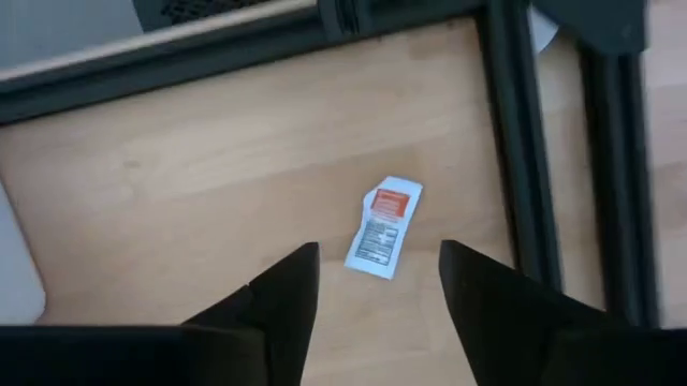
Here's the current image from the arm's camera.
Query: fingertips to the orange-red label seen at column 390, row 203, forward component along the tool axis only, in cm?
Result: That'd be 10.0 cm.
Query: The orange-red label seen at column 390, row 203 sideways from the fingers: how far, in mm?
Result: It's 17 mm to the right.
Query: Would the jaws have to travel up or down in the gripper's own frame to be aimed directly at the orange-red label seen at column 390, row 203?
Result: Move the gripper down.
